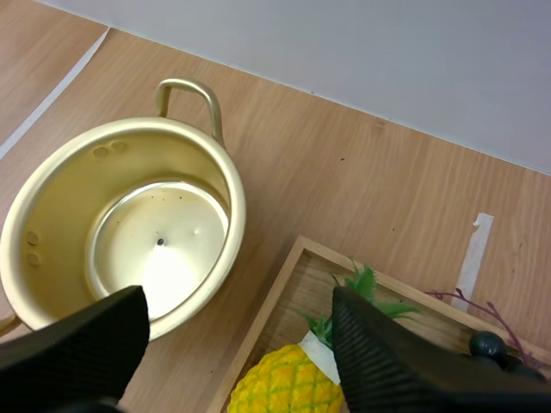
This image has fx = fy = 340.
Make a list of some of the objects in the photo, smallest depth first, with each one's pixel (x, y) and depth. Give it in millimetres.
1. yellow toy pineapple: [302, 378], 185 mm
2. wooden tray: [305, 284], 259 mm
3. gold metal pot: [157, 204], 301 mm

